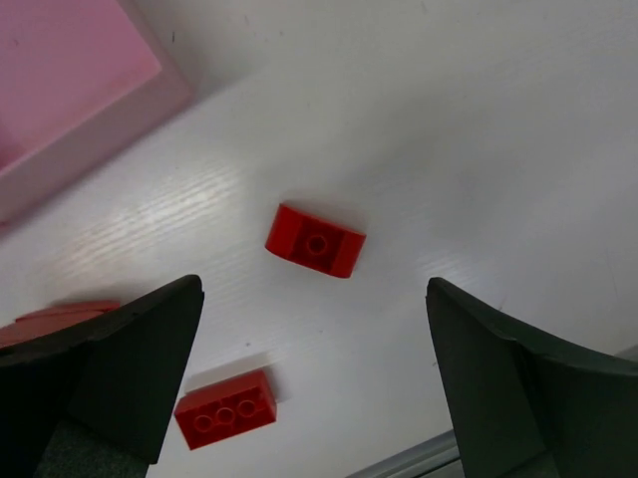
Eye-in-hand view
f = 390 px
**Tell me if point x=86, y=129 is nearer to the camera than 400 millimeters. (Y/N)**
Y

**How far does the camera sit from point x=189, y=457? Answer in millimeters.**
293 millimeters

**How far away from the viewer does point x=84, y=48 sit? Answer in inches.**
9.2 inches

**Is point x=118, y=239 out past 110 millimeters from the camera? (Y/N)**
Y

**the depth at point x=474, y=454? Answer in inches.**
4.0 inches

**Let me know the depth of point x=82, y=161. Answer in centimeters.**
22.9 centimeters

